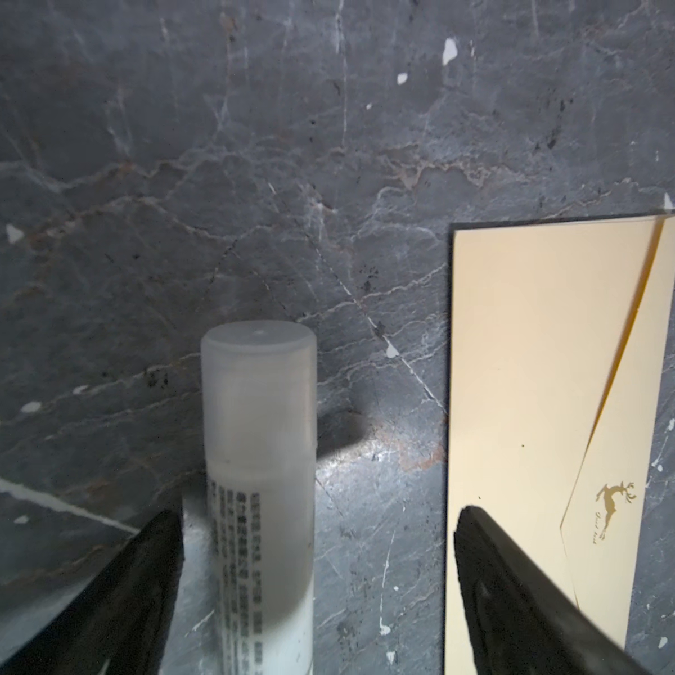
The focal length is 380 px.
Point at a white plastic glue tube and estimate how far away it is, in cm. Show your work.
Position in the image: (266, 601)
Edges: (208, 498), (313, 497)
Size in pixels = √((313 − 208)² + (498 − 497)²) = 105 px
Real size ≈ 2.3 cm
Distance from the camera = focal length × real size / size in pixels = 380 × 2.3 / 105 = 8.3 cm
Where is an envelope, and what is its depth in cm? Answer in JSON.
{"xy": [562, 293], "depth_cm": 13.2}
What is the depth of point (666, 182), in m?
0.142
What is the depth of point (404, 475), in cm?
12.2
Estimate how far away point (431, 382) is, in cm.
11.9
